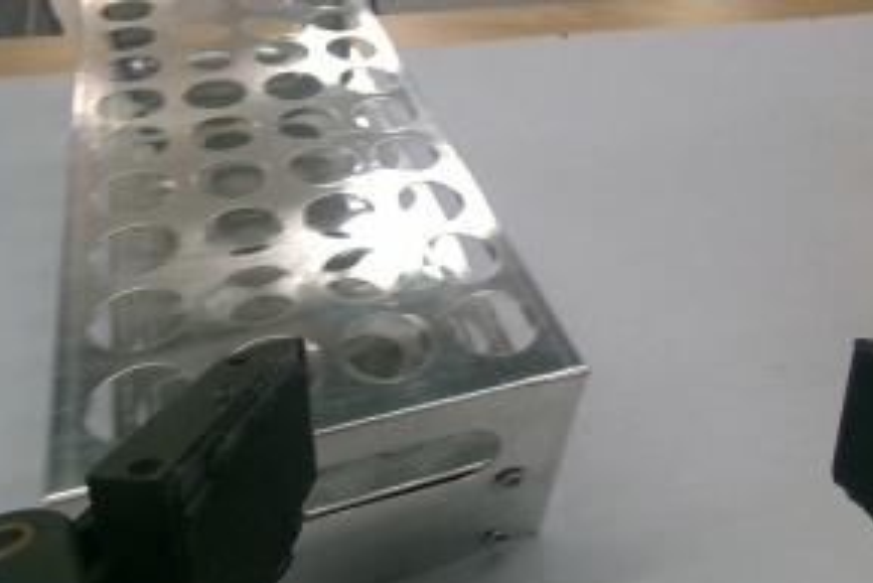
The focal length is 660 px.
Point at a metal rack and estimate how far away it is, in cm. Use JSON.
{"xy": [306, 228], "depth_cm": 16.0}
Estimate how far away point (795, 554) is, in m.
0.19
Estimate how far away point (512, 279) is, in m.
0.15
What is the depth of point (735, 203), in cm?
31.3
